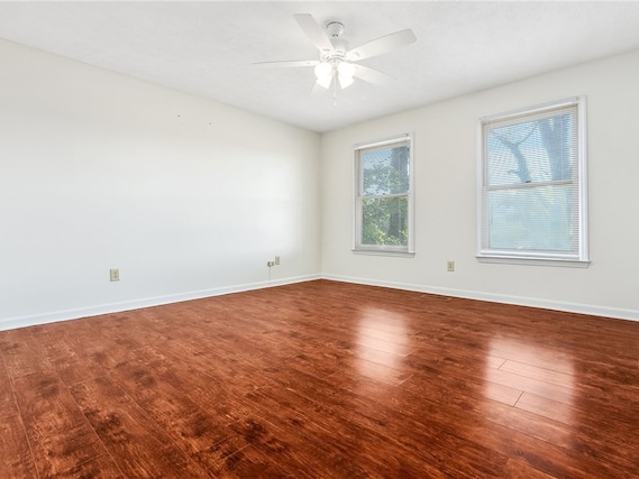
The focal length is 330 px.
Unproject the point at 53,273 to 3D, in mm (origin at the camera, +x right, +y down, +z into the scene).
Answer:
(-2384, 302, 2959)

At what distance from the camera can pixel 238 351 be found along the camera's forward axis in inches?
87.9

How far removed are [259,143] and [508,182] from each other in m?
3.18

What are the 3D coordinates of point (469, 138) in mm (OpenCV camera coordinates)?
(1776, -1191, 3812)

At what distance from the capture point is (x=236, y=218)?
4.33 metres

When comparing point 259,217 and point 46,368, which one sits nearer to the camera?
point 46,368

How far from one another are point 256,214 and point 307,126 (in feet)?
5.43

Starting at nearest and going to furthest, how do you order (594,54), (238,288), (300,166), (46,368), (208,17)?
(46,368) → (208,17) → (594,54) → (238,288) → (300,166)

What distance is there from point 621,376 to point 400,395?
1298 mm

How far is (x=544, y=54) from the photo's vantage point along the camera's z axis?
2.89 metres

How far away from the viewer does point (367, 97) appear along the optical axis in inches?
153

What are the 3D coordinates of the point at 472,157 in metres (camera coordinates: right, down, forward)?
(1.80, -0.96, 3.80)

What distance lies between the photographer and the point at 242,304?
11.9ft

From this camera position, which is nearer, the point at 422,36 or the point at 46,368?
the point at 46,368

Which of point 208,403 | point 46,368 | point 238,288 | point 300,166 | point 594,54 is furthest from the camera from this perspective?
point 300,166

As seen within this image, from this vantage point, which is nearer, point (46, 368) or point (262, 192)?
point (46, 368)

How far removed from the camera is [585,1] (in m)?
2.21

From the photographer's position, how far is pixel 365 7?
7.51 feet

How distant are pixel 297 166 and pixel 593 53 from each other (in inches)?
142

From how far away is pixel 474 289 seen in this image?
3.80 metres

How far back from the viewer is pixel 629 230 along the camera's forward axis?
286 cm

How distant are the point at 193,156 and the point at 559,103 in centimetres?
395

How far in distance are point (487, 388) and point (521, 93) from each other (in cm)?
318
